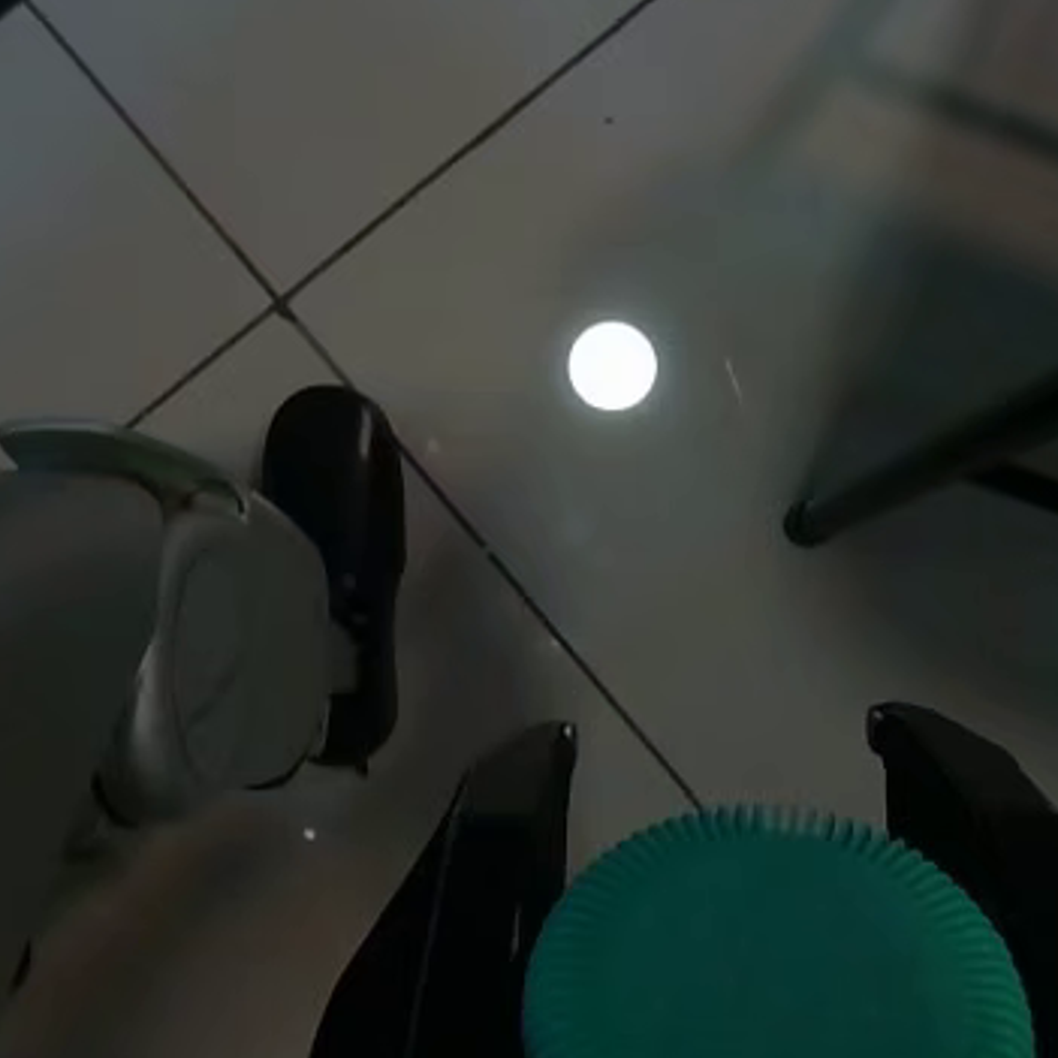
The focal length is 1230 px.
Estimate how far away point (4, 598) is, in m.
0.210
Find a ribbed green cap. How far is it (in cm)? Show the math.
Position in the image: (779, 1017)
Endpoints: (525, 1041), (1032, 1041)
Apparent size = 1032 - 525 = 507 px
Actual size ≈ 2.8 cm
Depth = focal length · actual size / apparent size = 1230 · 2.8 / 507 = 6.8 cm
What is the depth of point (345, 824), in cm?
65.9
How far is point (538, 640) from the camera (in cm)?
65.2
